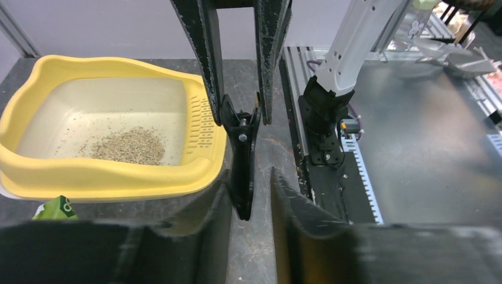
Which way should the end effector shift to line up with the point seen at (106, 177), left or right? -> left
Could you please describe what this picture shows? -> A black gripper holds a dark object above a grey table, with a yellow-rimmed tub containing some grainy material on the left and a white and black robot arm in the background.
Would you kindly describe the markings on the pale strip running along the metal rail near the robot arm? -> The strip has a row of small, dark, evenly spaced marks, much like those on a ruler.
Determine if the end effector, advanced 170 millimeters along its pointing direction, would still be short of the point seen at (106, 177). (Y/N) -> N
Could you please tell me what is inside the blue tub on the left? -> The tub on the left is actually yellow, and it holds a small patch of brownish, grainy material.
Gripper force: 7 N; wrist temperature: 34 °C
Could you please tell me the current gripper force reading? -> It is 7 N.
